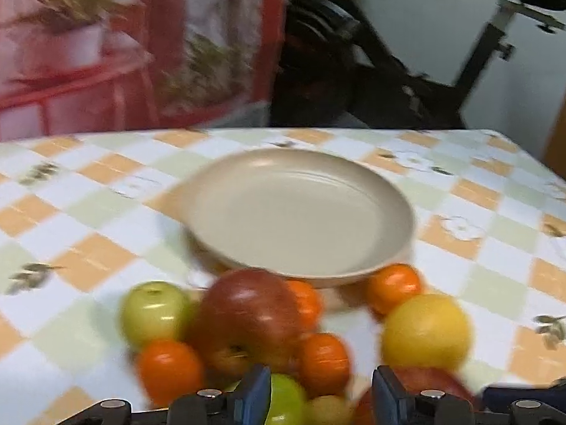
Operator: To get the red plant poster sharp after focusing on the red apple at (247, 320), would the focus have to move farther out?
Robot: Yes.
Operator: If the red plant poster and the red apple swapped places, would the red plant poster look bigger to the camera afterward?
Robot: Yes.
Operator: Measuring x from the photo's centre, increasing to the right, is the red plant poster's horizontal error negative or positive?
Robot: Negative.
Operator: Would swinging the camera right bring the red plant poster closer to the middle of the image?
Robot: No.
